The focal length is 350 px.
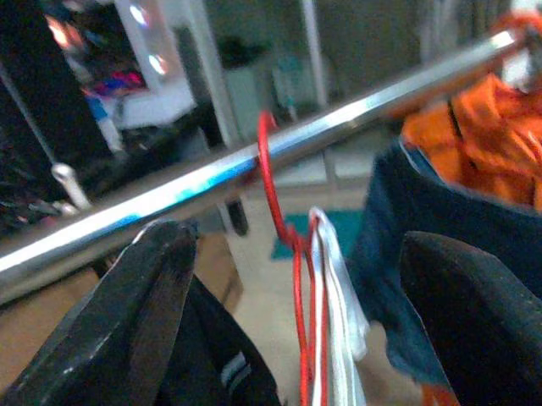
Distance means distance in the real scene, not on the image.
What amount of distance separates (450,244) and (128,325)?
73 millimetres

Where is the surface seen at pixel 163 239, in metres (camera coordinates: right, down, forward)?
(-0.026, 0.008, 0.082)

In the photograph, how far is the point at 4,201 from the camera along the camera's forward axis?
788 millimetres

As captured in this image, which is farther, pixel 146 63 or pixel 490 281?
pixel 146 63

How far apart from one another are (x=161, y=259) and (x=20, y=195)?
2.945ft

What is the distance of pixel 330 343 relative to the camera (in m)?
0.23

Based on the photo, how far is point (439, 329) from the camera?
83 mm

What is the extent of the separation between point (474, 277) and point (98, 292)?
0.07 meters

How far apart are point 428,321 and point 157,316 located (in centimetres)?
6.6

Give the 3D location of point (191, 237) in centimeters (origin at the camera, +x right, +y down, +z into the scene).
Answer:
(-2.2, 0.9, 9.4)

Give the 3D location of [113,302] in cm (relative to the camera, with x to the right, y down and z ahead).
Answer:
(-3.0, 1.8, 6.3)

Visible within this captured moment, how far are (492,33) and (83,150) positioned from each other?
872mm

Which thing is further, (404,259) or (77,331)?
(404,259)

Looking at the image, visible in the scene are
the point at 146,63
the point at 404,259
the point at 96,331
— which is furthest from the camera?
the point at 146,63

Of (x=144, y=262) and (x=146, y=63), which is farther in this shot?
(x=146, y=63)

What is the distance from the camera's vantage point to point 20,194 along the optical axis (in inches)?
30.69

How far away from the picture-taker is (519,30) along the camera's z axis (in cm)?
22.4

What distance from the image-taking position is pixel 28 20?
775 millimetres

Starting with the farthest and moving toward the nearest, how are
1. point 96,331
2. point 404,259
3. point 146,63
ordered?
point 146,63 → point 404,259 → point 96,331

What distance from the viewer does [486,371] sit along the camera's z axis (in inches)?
2.63

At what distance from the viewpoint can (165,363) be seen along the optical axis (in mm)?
79

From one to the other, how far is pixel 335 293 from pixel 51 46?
2.984 ft

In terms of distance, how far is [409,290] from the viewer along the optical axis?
0.10 meters
